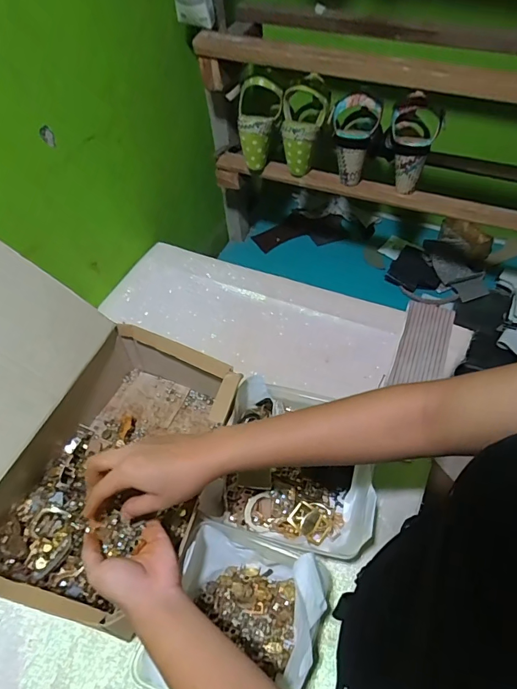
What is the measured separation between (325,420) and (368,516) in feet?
0.521

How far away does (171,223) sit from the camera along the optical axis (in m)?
0.964

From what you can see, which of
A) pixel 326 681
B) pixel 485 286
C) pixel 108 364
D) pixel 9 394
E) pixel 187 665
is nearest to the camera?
pixel 187 665

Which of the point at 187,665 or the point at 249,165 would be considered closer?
the point at 187,665

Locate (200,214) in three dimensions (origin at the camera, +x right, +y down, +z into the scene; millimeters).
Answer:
(-133, -303, 1029)

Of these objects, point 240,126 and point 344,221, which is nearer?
point 240,126

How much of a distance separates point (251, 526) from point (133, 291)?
480mm

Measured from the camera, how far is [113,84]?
74.6cm

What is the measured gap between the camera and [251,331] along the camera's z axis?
734 millimetres

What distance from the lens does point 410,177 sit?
0.730m

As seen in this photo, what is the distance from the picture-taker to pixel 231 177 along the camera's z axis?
2.928 ft

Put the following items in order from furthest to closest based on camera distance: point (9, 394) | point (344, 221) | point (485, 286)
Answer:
1. point (344, 221)
2. point (485, 286)
3. point (9, 394)

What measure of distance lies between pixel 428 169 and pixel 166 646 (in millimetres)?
906

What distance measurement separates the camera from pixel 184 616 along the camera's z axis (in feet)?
1.175

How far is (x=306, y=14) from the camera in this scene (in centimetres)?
80.1

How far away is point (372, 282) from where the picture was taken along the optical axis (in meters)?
0.994

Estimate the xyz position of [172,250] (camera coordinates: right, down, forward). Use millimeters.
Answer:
(-165, -181, 857)

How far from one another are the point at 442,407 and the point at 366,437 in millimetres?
71

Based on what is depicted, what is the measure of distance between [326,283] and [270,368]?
16.12 inches

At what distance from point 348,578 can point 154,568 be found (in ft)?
0.777

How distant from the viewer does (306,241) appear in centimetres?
108.2

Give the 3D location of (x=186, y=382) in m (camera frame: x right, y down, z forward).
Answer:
(-0.110, 0.060, 0.661)

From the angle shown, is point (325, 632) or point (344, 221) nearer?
point (325, 632)
